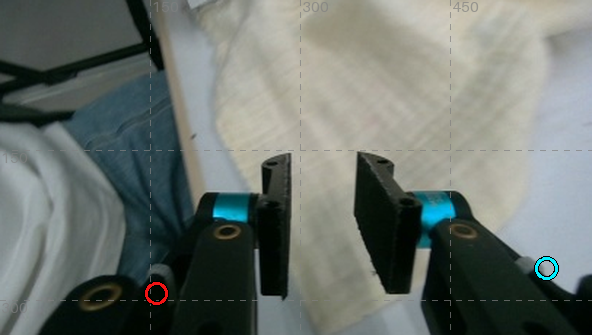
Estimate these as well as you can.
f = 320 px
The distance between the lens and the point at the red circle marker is 60 millimeters.
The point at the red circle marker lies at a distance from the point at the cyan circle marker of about 146 millimeters.
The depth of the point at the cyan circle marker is 128 millimeters.
